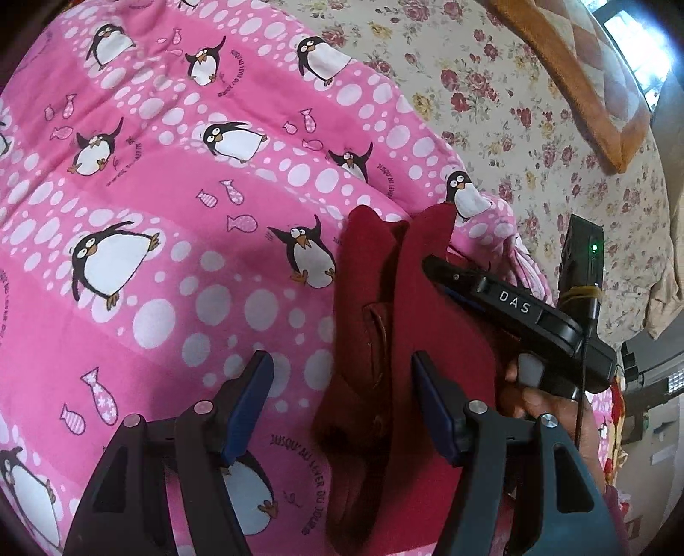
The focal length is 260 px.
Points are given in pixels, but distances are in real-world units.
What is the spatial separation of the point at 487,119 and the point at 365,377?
0.295 metres

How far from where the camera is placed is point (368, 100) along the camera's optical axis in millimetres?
189

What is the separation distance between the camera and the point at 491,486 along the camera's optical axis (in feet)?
0.135

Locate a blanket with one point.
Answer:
[569,81]

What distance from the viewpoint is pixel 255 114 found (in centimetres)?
19.4

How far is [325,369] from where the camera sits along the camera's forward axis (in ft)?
0.430

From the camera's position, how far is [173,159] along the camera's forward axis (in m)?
0.142

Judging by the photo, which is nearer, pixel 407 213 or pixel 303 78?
pixel 303 78

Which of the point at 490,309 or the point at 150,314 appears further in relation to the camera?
the point at 490,309

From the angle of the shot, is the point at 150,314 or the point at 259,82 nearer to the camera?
the point at 150,314

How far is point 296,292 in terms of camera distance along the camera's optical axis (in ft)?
0.477

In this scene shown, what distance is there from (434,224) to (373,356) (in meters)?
0.109

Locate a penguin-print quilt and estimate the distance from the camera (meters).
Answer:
[180,205], 0.126 meters

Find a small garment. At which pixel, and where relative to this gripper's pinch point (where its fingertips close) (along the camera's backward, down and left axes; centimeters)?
[376, 325], offset (0.0, -1.5, -1.8)

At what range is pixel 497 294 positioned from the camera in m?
0.138

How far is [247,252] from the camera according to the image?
0.457ft

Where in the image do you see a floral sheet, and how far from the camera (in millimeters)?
[505, 99], 204 millimeters

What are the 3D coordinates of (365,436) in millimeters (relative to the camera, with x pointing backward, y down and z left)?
(-101, 65, -10)

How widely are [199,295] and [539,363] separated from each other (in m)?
0.215

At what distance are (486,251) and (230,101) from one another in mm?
311

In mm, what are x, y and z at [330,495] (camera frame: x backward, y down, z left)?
(-97, 100, 6)
